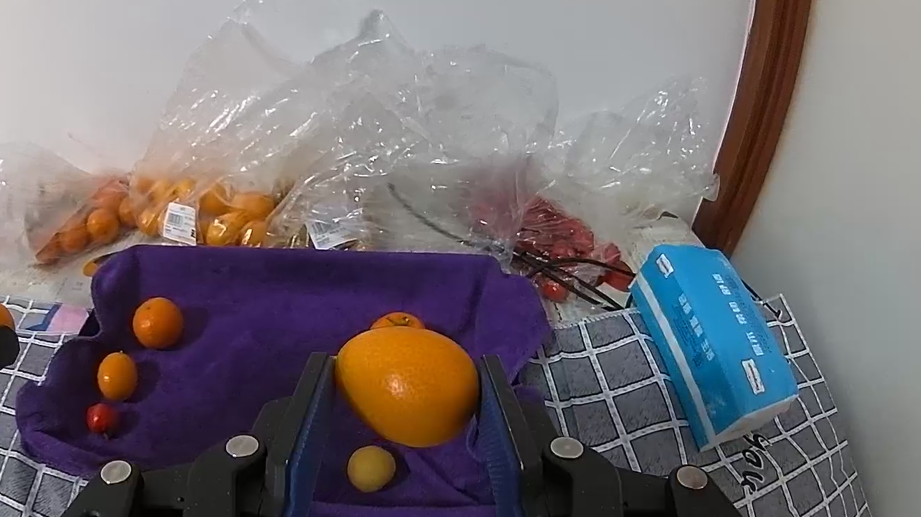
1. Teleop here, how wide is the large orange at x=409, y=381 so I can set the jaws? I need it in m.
0.036
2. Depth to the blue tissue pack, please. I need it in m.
0.215
